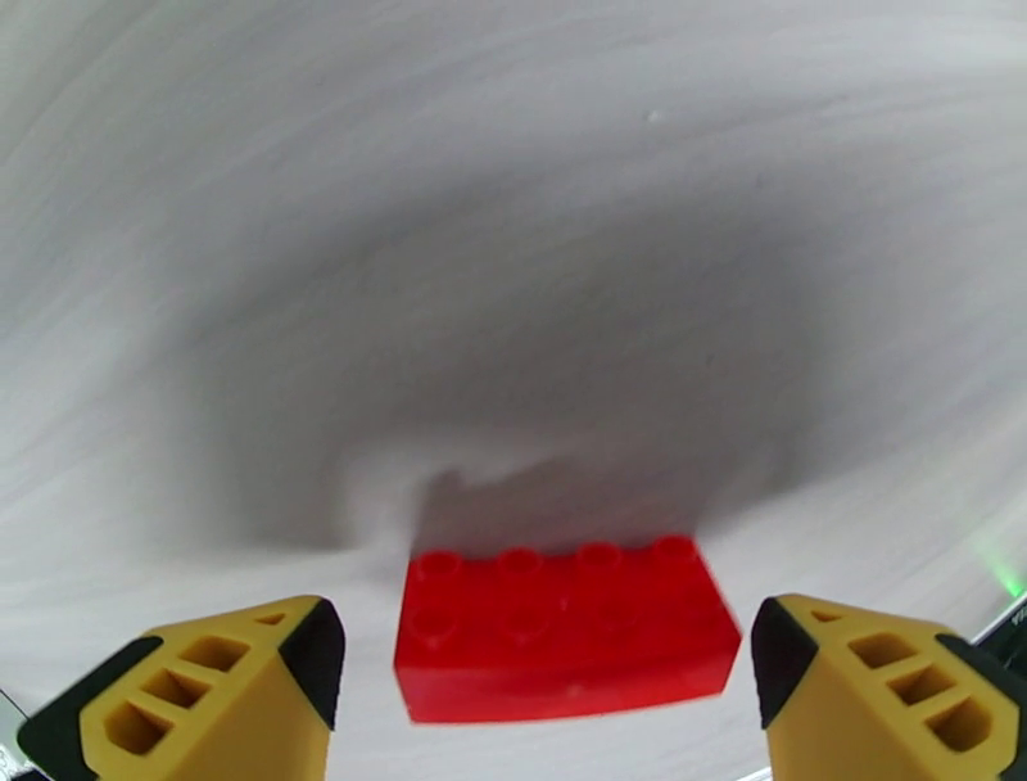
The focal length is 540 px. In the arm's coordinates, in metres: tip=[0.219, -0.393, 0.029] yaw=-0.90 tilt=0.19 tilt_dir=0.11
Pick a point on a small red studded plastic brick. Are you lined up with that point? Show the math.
Small red studded plastic brick: pixel (565, 622)
Spot straight below the gripper: (543, 644)
Gap right in the image ≈ 0.004 m
Gap up in the image ≈ 0.006 m
Image right, in the arm's axes = (cos(yaw), sin(yaw)) = (cos(-0.90), sin(-0.90)) = (0.622, -0.783)
Image up, in the arm's axes = (-sin(yaw), cos(yaw)) = (0.783, 0.622)
Move = gap right × image right + gap up × image up = 0.004 × (0.622, -0.783) + 0.006 × (0.783, 0.622) = (0.007, 0.001) m
Goal = tip + move = (0.219, -0.393) + (0.007, 0.001) = (0.226, -0.392) m
Length of the move = √(0.007² + 0.001²) = 0.007 m
Lined up (within 0.02 m)? 0.007 < 0.02, so yes
